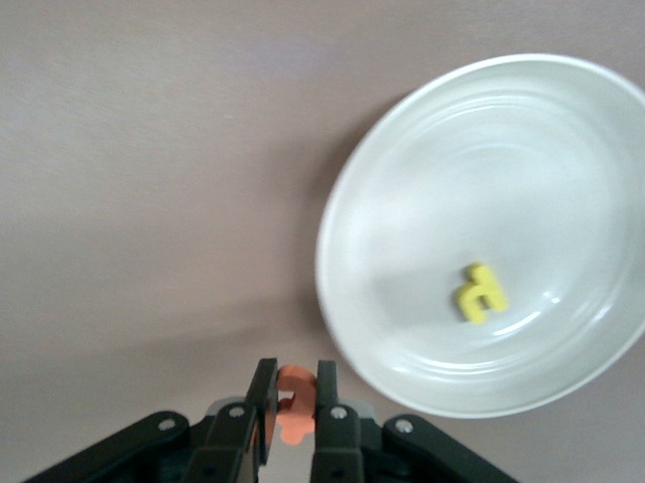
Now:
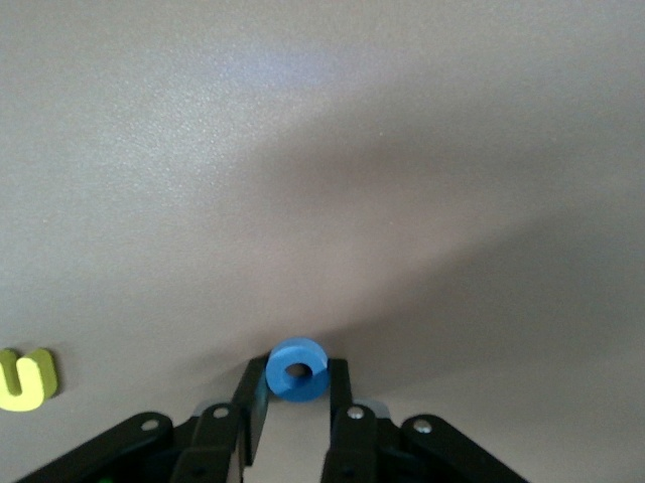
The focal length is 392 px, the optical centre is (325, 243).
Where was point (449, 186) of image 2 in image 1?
[36, 326]
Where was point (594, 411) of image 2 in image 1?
hidden
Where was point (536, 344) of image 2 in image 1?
[104, 422]
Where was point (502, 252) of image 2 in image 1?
[75, 366]
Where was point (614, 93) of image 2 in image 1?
[135, 287]
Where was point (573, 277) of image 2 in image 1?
[123, 385]
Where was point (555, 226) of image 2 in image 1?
[108, 356]
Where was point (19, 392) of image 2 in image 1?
out of view
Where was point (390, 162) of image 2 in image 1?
out of view
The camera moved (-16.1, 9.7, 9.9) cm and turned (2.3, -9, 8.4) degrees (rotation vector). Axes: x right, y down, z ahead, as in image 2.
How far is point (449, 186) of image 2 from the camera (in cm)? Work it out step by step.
Same point in image 1: (36, 326)
Lens distortion: small
With the camera's turn undone = (36, 326) rotated by (-2.3, 9, -8.4) degrees = (134, 368)
Shift in x = 134 − 449 = -315 px
Pixels from centre = 134 − 325 = -191 px
Depth = (focal length × move right − pixels from centre × move ahead) / shift = (392 × (-16.1) − (-191) × 9.9) / (-315) = (-6311.2 − (-1890.9)) / (-315) = -4420.3 / (-315) = 14.0 cm
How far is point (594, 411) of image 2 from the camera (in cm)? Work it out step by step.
Same point in image 1: hidden, so can't triangulate
Depth ≈ 15.6 cm
